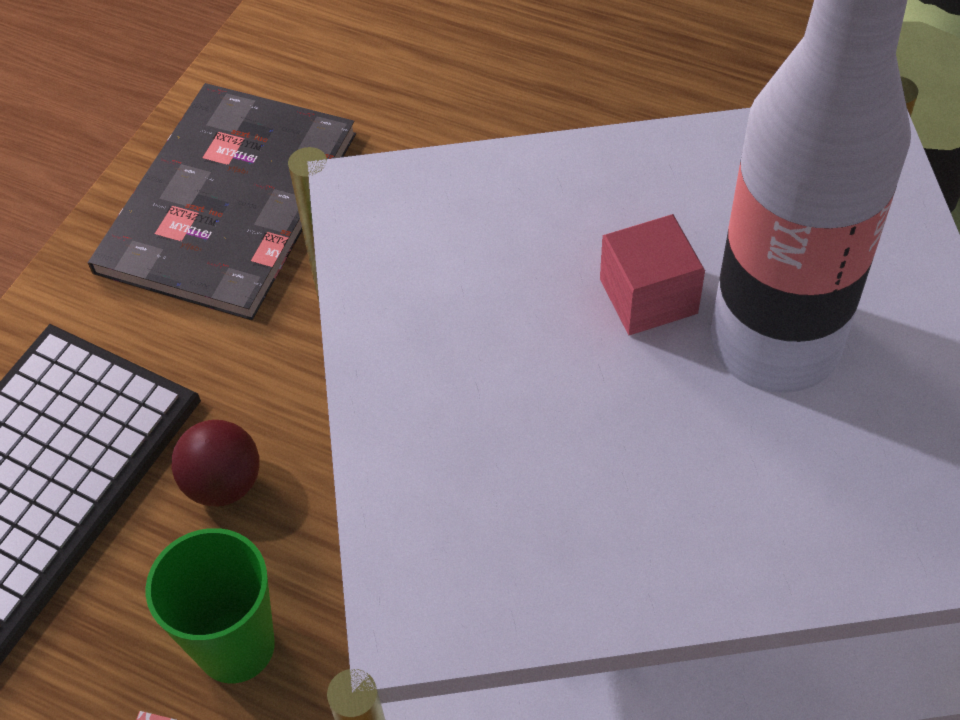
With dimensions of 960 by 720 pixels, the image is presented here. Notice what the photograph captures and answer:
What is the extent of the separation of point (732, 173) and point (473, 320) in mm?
155

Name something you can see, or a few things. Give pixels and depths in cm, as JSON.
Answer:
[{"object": "book", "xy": [219, 202], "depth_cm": 105.4}, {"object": "cup", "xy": [214, 600], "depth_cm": 86.3}]

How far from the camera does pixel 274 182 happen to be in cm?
106.3

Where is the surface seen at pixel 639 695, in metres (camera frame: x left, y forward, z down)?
(-0.078, 0.685, 0.165)

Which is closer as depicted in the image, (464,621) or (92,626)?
(464,621)

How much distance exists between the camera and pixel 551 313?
0.65m

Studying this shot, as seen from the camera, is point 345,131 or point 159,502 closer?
point 159,502

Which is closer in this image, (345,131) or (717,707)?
(717,707)

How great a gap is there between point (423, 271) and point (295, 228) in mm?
401

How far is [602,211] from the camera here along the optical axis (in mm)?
680

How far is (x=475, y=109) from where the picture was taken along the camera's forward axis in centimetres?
111.9

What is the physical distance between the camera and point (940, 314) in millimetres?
639

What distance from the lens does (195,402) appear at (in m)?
0.96

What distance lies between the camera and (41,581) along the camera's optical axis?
884 mm

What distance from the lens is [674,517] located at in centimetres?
58.6

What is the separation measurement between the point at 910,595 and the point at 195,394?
0.55 meters

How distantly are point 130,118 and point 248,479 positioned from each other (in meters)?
1.28

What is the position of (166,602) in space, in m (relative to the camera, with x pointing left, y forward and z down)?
(0.183, 0.815, 0.142)
